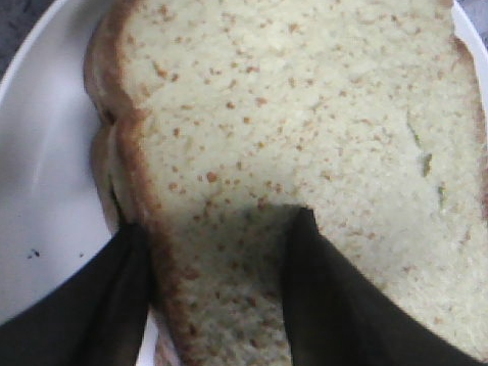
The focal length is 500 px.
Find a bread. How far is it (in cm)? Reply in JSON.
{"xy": [309, 105], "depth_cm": 12.5}
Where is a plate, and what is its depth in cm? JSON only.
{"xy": [23, 165], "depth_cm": 12.5}
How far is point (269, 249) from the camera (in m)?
0.122
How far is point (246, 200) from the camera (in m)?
0.119
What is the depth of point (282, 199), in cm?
12.3
